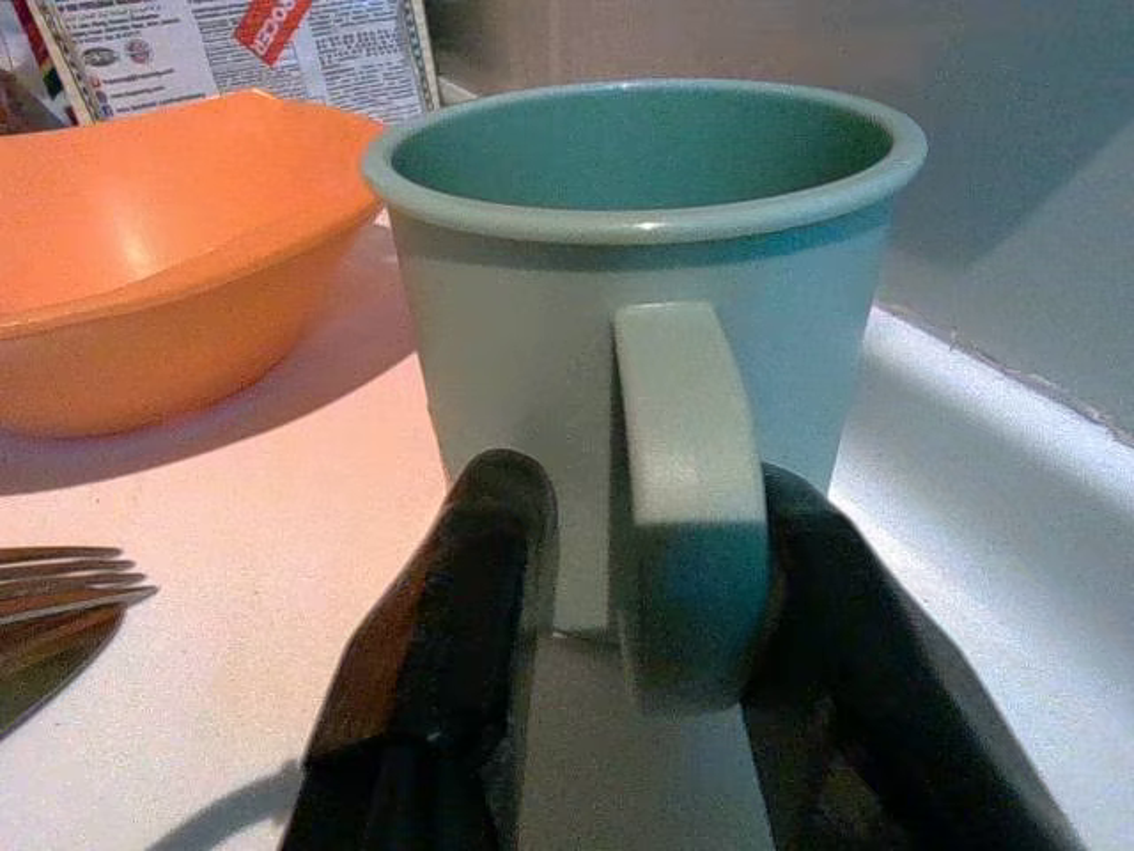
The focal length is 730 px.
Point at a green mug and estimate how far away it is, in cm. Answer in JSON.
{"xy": [640, 261], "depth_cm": 8.3}
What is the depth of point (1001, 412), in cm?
13.4
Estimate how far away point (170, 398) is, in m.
0.174
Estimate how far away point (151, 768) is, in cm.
11.9
